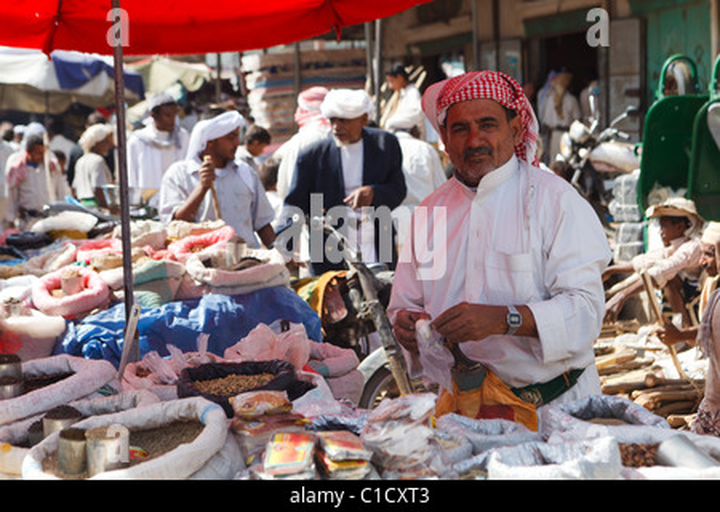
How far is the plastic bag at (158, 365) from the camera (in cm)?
256.8
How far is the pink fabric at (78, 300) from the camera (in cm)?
388.3
